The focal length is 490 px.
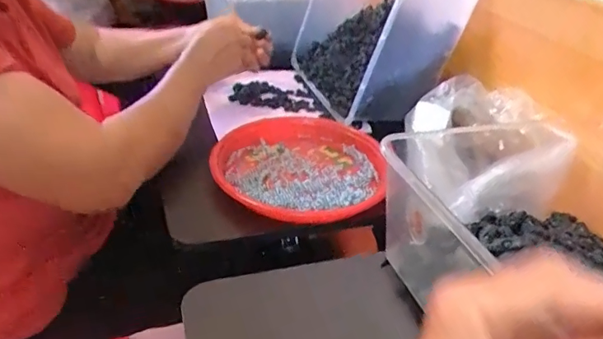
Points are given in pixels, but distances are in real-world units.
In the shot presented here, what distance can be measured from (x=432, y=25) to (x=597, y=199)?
428mm

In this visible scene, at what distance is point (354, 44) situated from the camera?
0.956 m

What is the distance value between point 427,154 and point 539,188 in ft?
0.530

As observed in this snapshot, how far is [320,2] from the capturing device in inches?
39.98

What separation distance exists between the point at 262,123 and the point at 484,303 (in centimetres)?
57.1

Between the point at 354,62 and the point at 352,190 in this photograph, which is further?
the point at 354,62

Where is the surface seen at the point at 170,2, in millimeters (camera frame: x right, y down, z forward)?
(-431, -550, 1625)

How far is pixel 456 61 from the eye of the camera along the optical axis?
0.802 m

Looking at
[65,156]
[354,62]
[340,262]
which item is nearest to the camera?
[340,262]

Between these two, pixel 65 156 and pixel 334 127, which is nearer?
pixel 65 156

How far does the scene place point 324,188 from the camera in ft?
2.150

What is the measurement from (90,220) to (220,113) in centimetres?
38.5

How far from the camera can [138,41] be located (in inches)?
39.74

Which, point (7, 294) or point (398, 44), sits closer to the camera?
point (7, 294)

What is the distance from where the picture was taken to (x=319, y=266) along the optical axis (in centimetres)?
54.1

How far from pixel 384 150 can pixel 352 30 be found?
56.9cm

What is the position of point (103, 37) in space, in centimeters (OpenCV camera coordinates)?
(-42.3, -28.3, 105.3)

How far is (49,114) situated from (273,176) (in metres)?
0.290

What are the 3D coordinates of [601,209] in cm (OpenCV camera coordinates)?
(35.9, 4.8, 58.9)

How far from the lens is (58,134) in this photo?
62.9cm

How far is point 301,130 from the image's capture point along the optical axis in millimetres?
773

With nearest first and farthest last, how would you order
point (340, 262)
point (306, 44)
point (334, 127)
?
point (340, 262) → point (334, 127) → point (306, 44)

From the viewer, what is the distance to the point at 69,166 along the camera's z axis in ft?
2.249
